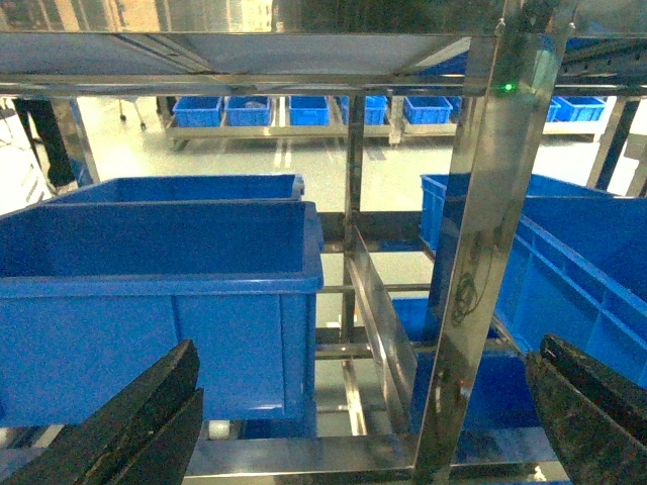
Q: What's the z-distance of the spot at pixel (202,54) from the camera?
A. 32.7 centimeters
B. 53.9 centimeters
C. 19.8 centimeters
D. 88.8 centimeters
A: A. 32.7 centimeters
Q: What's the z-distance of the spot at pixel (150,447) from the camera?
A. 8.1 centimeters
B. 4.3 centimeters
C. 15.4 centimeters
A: A. 8.1 centimeters
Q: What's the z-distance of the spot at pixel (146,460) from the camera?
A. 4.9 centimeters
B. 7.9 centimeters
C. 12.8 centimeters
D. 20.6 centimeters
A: B. 7.9 centimeters
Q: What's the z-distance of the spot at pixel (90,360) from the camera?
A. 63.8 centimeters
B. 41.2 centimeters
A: B. 41.2 centimeters
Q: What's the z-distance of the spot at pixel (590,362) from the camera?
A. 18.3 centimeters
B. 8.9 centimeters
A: B. 8.9 centimeters
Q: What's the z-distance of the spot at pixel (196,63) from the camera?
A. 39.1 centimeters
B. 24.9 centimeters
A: A. 39.1 centimeters
